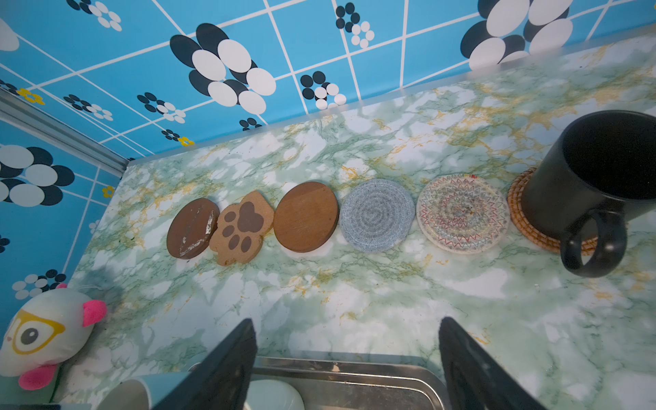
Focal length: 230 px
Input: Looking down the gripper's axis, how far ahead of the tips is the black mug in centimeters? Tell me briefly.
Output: 12.7 centimeters or so.
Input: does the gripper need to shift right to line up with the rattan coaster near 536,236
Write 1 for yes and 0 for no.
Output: 1
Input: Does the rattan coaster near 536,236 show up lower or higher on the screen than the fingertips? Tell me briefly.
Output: In the picture, the rattan coaster near 536,236 appears higher than the fingertips.
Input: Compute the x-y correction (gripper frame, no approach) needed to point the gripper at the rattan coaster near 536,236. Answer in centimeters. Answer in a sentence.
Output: The gripper should go 22.0 centimeters right and 6.3 centimeters down.
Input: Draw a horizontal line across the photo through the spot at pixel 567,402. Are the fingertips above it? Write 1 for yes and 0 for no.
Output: 1.
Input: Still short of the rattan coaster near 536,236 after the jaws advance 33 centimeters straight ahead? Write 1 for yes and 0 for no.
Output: 0
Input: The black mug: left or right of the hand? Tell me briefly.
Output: right
